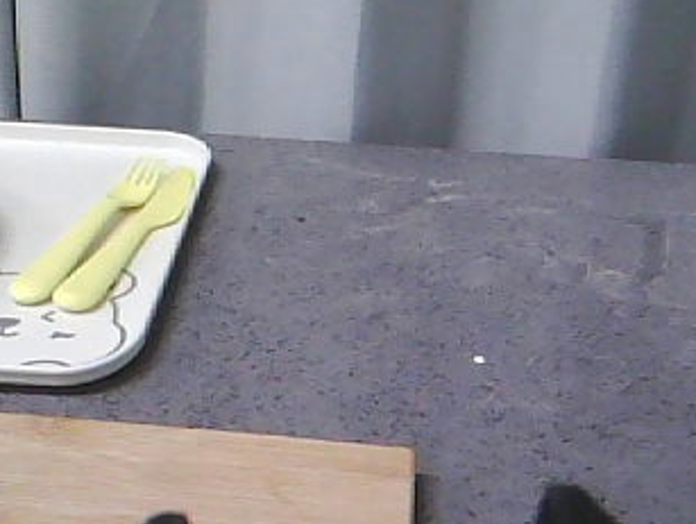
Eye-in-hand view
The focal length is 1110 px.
> between the spot at (x=513, y=96) and the spot at (x=556, y=495) which is further from camera
spot at (x=513, y=96)
> From the camera's point of view, is the spot at (x=298, y=375) or the spot at (x=198, y=80) farther away?
spot at (x=198, y=80)
> What is the Euclidean distance between the spot at (x=198, y=80) and the spot at (x=411, y=341)? I need it in centimetres.
32.1
> Can you tell me which is farther away, the spot at (x=189, y=230) or the spot at (x=411, y=341)?
spot at (x=189, y=230)
> Estimate how far from the lens the spot at (x=529, y=187) is. I need it in centimetres.
69.4
